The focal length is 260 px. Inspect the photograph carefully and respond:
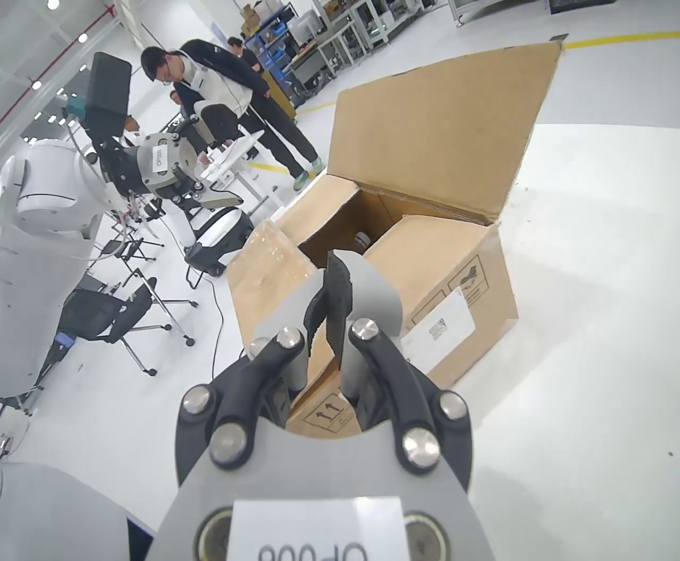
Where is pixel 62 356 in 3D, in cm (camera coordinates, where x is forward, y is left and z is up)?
(353.7, 386.0, -121.1)

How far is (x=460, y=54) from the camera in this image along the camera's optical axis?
2.164m

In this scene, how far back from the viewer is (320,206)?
360 mm

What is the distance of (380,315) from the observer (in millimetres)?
95

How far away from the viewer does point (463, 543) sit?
0.149 feet

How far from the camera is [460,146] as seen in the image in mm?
218

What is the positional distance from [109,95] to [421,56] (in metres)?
3.653

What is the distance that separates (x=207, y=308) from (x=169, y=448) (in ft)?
3.466

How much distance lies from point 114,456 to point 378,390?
7.960 ft

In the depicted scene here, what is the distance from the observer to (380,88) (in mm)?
308

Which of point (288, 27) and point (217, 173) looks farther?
point (288, 27)

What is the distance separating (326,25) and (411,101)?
5876mm

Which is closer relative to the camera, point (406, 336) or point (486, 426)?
point (406, 336)

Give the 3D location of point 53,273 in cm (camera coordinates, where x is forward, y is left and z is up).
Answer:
(31.6, 35.6, 0.0)

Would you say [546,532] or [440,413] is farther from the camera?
[546,532]

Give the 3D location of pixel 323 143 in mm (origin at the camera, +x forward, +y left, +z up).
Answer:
(2929, 44, 1510)

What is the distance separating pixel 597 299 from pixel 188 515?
366 mm

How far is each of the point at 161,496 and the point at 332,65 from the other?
6399 mm

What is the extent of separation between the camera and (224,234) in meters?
2.273

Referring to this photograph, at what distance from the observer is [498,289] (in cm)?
22.7

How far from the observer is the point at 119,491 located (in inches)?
54.94

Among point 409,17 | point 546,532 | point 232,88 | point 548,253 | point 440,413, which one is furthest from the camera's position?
point 409,17

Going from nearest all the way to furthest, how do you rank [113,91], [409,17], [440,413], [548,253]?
[440,413] < [113,91] < [548,253] < [409,17]
